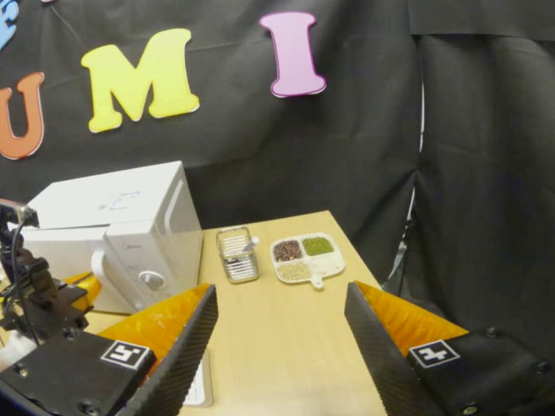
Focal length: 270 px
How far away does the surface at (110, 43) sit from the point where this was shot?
Depth: 54.1 centimetres.
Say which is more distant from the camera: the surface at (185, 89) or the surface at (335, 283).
The surface at (185, 89) is the more distant one.
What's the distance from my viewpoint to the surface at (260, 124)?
Estimated at 74.4 centimetres.
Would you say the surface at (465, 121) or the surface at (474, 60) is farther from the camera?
It's the surface at (465, 121).
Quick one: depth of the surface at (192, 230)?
About 60.9 centimetres from the camera.
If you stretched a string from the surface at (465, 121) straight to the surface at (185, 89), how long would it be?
Straight line: 85.6 centimetres.
